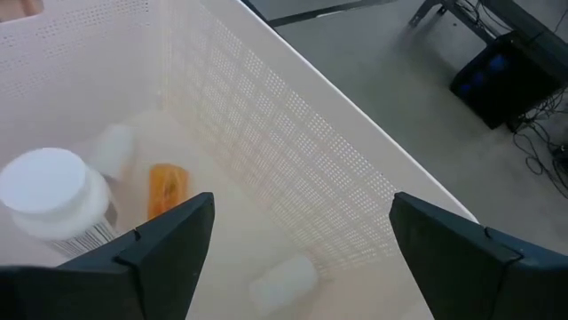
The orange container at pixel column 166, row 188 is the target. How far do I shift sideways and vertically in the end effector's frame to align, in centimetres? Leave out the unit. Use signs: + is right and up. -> (-14.0, -8.9)
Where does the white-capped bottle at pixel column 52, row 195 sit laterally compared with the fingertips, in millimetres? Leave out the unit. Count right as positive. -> -164
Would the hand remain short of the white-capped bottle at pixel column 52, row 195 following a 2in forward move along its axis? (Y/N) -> Y
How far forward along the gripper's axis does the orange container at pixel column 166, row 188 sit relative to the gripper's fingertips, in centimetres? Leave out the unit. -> 19.4
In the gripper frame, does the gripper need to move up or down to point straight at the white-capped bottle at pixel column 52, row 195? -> down
